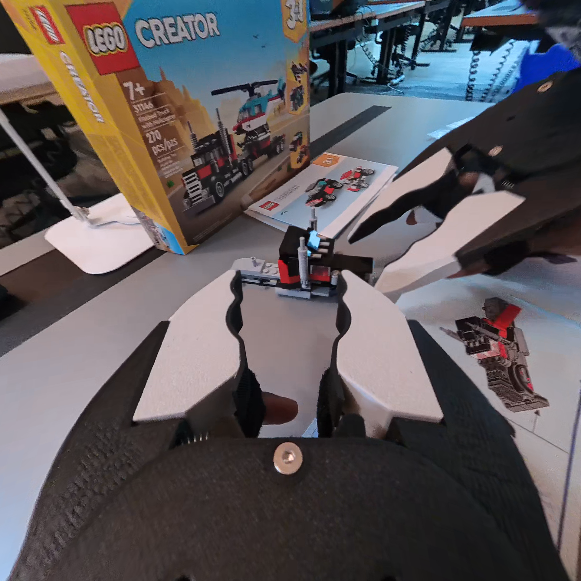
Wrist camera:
- From where this photo was taken, how far away is the spot at 70,369? Answer in inches.
= 7.7
- How far away from the viewer does the spot at 346,36 sit? Answer in inches.
= 83.1
- I want to know how far the spot at 36,523 is from the spot at 317,330. Answer in inches.
= 6.7
